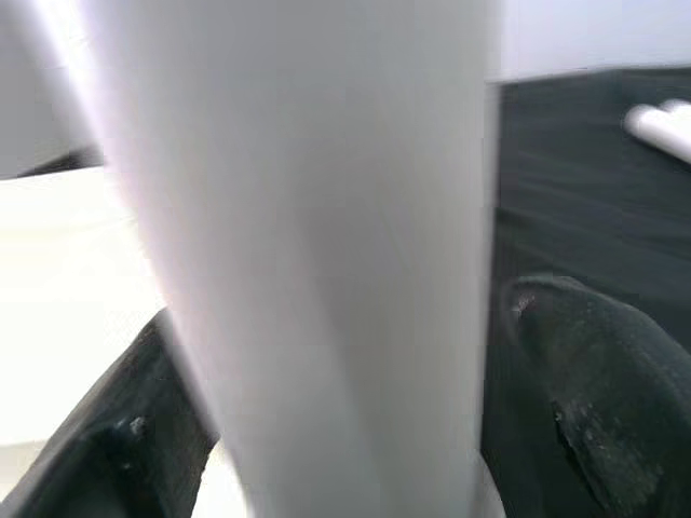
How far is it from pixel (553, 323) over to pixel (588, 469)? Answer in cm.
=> Going straight from pixel (553, 323) to pixel (588, 469) covers 2.3 centimetres.
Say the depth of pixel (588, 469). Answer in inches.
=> From where the picture was taken, pixel (588, 469) is about 2.7 inches away.
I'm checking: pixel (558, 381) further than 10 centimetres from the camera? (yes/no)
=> no
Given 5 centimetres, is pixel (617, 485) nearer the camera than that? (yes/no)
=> no
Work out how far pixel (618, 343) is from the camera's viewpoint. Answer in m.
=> Pixel (618, 343) has a depth from the camera of 0.064 metres.
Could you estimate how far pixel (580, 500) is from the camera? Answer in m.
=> From where the picture was taken, pixel (580, 500) is about 0.070 metres away.
